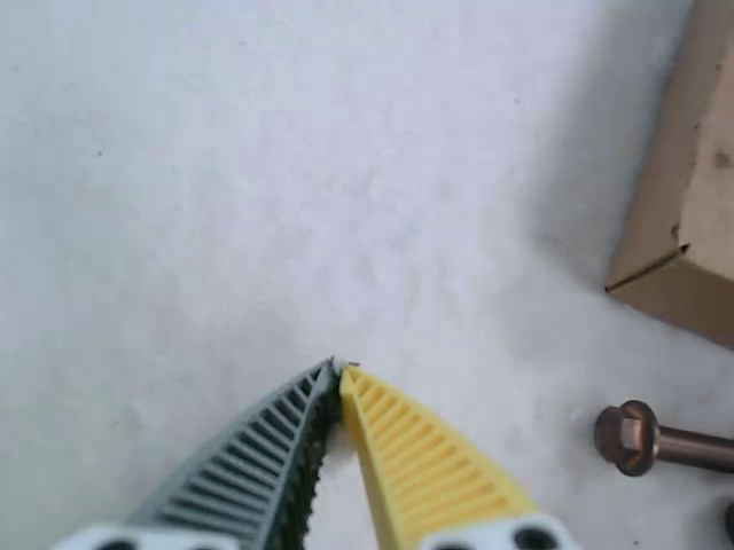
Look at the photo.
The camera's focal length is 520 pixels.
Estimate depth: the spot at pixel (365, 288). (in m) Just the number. 0.153
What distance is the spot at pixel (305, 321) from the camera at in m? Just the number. 0.149
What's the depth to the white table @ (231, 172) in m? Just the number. 0.158
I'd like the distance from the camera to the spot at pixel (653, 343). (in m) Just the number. 0.157
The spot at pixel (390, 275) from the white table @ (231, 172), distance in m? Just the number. 0.058
